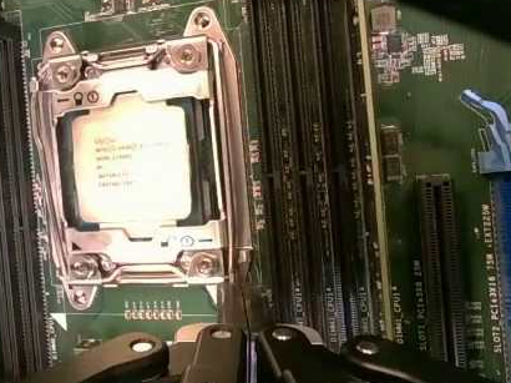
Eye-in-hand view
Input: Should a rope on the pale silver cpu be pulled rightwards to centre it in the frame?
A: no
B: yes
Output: B: yes
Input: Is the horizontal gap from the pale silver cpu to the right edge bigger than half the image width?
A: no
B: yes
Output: B: yes
